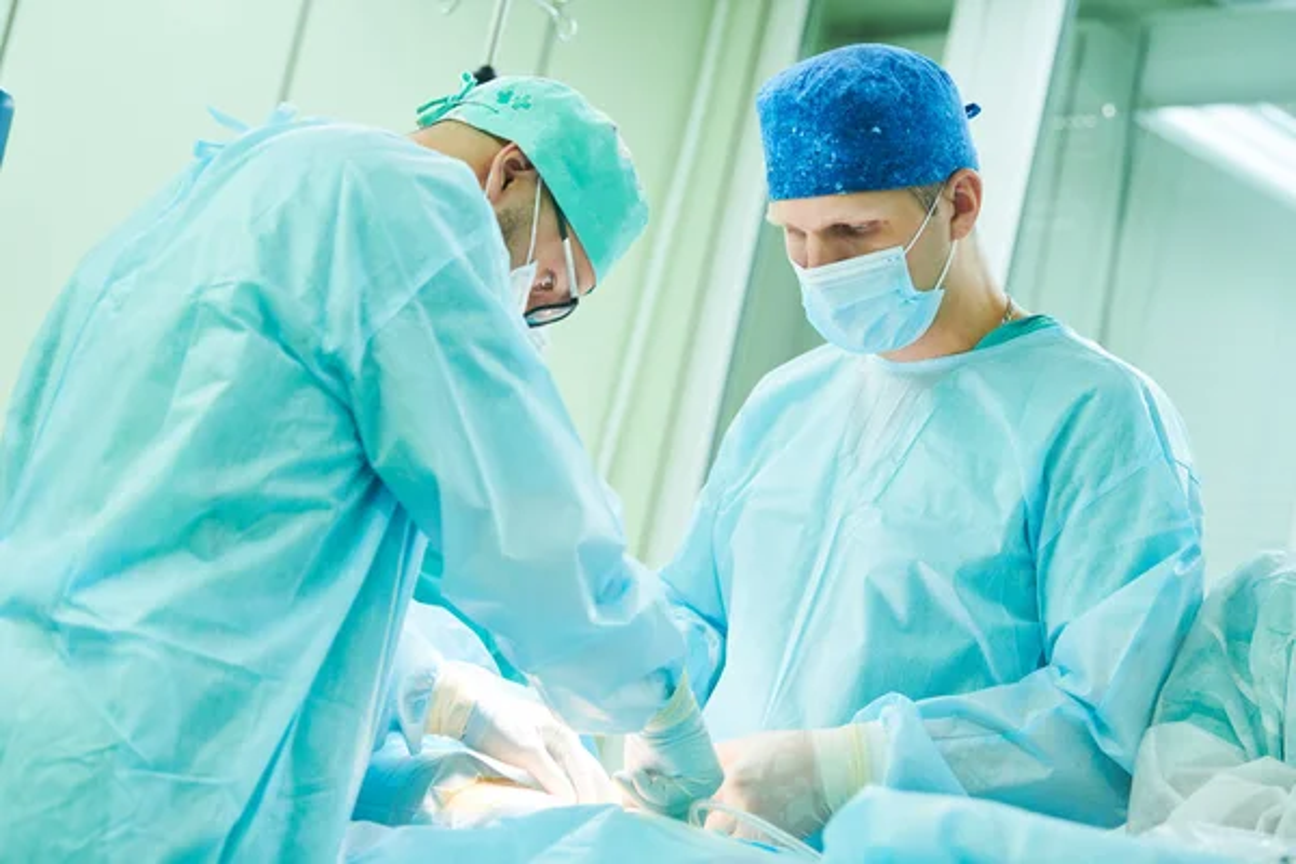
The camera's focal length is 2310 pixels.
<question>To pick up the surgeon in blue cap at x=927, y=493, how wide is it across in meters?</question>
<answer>0.50</answer>
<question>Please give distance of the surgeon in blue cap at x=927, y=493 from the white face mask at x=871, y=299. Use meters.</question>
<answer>0.21</answer>
